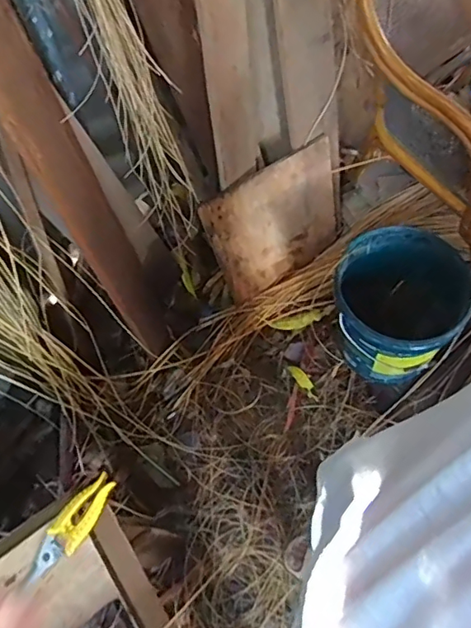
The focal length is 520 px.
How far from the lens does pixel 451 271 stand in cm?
123.4

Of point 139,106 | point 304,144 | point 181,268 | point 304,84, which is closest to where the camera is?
point 139,106

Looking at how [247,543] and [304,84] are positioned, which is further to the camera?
[247,543]

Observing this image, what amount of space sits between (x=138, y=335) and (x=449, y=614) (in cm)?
118.0

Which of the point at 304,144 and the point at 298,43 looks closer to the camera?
the point at 298,43

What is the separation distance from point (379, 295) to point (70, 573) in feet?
3.226

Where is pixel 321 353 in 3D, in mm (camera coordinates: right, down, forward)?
(253, 116, 1526)

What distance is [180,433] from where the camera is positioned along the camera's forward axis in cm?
147.5

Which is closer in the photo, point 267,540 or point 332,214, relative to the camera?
point 267,540

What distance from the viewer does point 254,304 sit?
1607mm

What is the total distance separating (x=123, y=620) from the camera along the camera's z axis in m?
0.648

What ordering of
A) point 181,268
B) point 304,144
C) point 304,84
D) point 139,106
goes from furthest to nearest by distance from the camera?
point 181,268, point 304,144, point 304,84, point 139,106

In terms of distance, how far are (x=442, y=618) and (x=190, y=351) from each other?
1.307m

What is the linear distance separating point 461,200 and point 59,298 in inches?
35.21

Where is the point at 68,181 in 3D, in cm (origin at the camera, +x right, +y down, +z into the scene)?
(-32.4, -25.9, 101.1)

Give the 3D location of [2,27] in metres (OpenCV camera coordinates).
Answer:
(-0.359, -0.443, 0.797)

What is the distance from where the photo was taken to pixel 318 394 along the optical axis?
150.2 cm

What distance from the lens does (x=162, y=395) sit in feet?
5.047

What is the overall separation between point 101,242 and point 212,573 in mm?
849

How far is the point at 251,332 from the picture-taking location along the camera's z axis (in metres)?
1.564

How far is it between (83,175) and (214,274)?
2.170 feet

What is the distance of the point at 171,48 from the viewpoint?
101.8 cm

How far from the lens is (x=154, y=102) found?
3.379 ft
